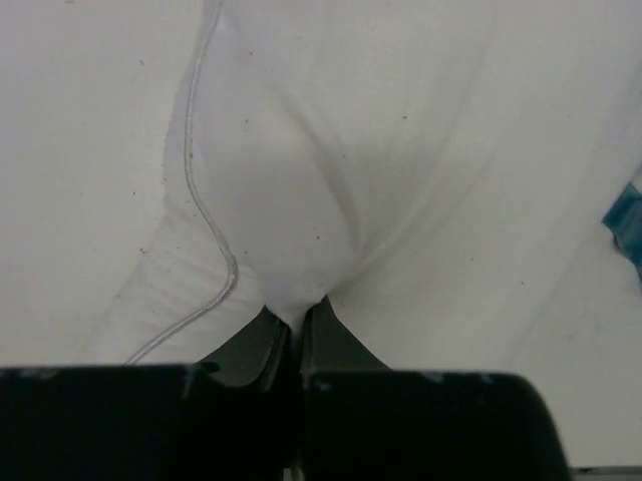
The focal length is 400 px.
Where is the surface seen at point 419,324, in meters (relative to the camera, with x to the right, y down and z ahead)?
(0.096, 0.076, 0.374)

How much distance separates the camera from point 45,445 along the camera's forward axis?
31 mm

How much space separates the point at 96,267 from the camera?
0.362 meters

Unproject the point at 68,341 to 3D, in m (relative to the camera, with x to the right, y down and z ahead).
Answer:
(-0.233, 0.092, 0.370)

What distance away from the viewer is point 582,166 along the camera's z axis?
344mm

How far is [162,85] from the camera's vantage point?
34.8 centimetres

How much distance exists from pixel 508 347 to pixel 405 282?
0.401ft

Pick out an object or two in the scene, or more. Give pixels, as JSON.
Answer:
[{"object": "pillow", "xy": [381, 149]}]

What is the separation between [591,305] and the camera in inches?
15.05

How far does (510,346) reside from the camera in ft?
1.248

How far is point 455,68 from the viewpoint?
1.028 feet

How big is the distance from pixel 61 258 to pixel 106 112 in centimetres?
13.8

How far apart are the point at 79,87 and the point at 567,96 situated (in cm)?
41.6

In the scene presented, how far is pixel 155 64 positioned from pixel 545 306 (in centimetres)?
42.1

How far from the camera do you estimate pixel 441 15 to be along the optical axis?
303 mm
